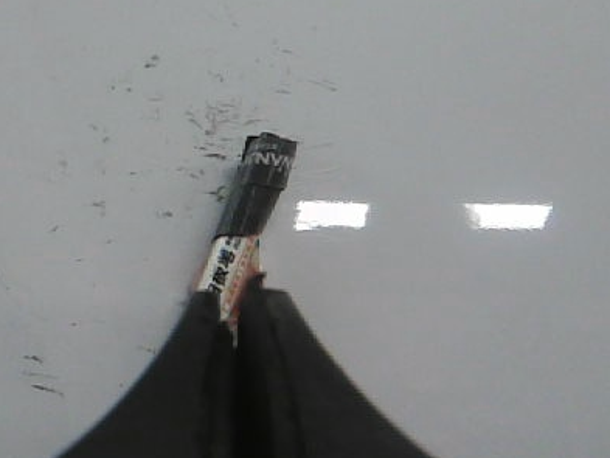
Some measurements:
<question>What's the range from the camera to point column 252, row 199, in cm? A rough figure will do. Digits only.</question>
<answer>29</answer>
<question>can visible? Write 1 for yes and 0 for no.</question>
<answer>0</answer>
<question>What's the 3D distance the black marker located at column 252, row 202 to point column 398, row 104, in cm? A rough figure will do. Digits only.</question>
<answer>9</answer>
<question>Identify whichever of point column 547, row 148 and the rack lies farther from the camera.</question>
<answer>not in the image</answer>
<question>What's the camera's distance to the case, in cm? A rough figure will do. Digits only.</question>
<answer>not in the image</answer>
